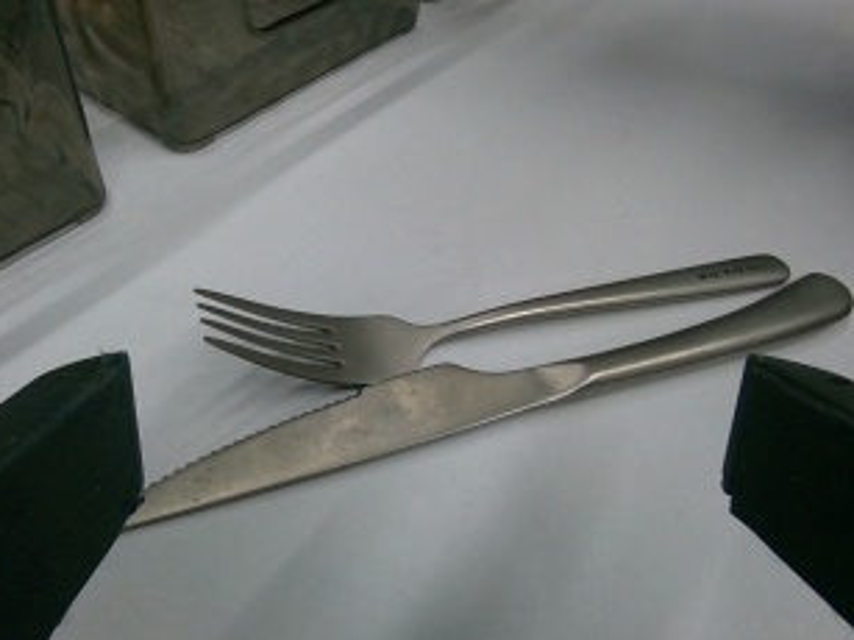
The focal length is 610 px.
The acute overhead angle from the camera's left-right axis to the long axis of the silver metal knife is 22°.
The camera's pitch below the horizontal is 49°.
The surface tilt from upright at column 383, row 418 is 87°.
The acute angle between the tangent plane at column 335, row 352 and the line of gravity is 80°.
